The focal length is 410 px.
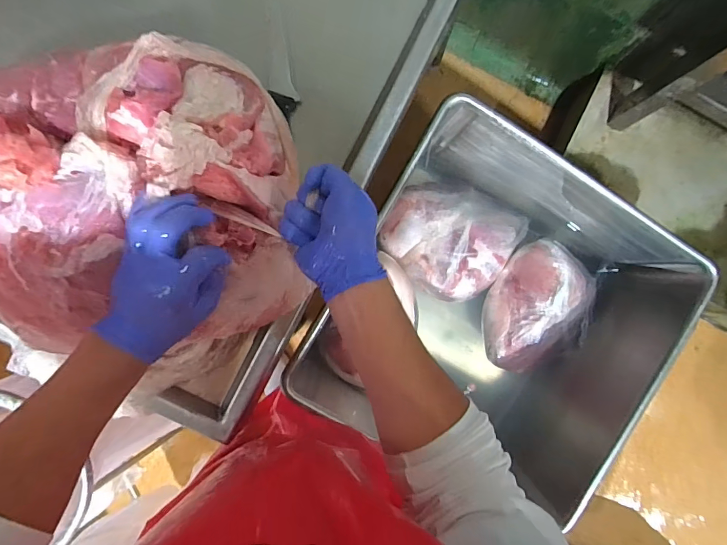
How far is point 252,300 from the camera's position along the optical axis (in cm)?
48.5

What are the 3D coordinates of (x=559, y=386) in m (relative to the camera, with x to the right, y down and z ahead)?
(0.530, 0.310, 1.041)

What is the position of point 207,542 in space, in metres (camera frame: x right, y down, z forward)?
(-0.106, 0.186, 0.275)

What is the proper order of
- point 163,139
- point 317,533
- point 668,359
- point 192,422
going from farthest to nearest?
1. point 668,359
2. point 192,422
3. point 163,139
4. point 317,533

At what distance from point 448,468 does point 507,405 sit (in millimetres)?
882

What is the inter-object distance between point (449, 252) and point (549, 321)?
0.285 m

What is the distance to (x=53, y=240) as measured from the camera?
15.36 inches

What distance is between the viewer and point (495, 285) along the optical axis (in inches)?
39.22

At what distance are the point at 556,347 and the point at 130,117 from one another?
1.089 meters

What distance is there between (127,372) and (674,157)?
148.7cm

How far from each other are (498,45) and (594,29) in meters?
0.338

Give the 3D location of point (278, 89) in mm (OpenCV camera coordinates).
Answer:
(-118, -257, 606)

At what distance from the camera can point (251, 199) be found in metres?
0.425

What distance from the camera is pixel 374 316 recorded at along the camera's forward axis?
0.388m

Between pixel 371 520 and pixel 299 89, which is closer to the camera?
pixel 371 520

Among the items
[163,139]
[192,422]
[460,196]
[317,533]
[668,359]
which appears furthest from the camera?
[460,196]

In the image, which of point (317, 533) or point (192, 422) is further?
point (192, 422)

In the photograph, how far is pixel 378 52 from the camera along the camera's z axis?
63.8cm

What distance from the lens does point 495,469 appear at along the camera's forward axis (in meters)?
0.356

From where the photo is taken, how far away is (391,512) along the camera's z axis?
279mm

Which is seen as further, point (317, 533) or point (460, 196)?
point (460, 196)

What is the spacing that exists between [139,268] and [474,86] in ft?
4.319

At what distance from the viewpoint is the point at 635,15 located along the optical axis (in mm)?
1013
